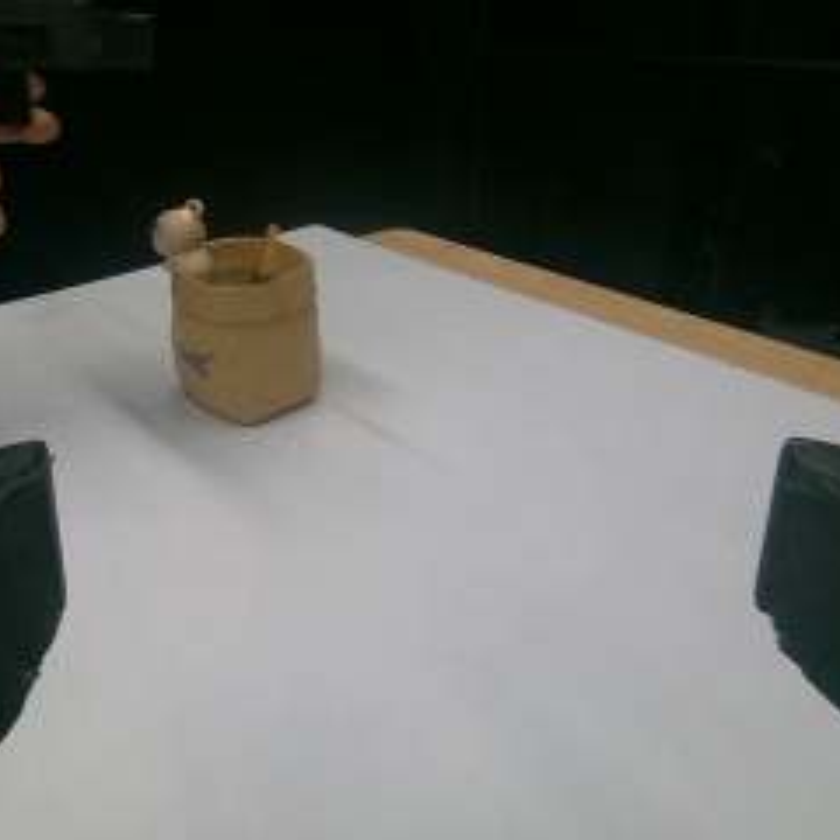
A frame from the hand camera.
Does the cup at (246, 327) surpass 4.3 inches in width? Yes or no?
No.

